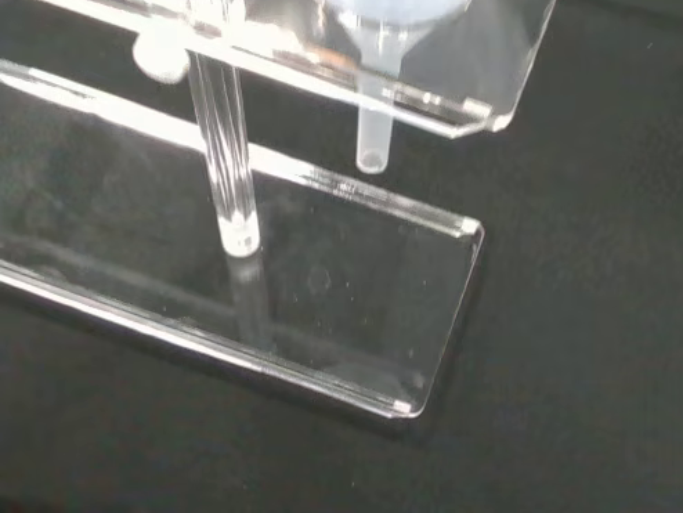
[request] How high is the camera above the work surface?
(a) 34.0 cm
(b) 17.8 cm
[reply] a
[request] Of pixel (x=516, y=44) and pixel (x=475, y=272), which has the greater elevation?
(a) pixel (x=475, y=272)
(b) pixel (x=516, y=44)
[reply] b
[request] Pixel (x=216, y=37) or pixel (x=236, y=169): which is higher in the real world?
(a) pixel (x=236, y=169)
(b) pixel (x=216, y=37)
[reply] b
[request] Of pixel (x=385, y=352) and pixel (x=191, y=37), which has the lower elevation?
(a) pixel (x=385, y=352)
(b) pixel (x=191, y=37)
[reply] a
